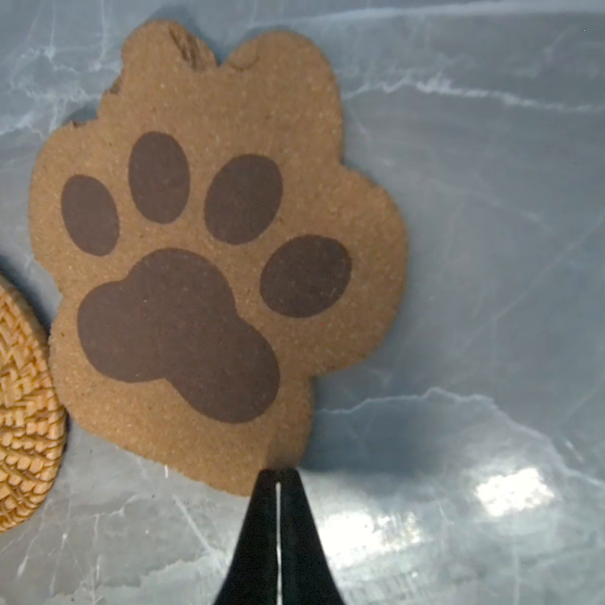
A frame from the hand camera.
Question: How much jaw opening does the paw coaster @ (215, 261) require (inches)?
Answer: Around 4.5 inches

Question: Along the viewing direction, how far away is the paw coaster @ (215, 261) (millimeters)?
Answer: Around 97 millimeters

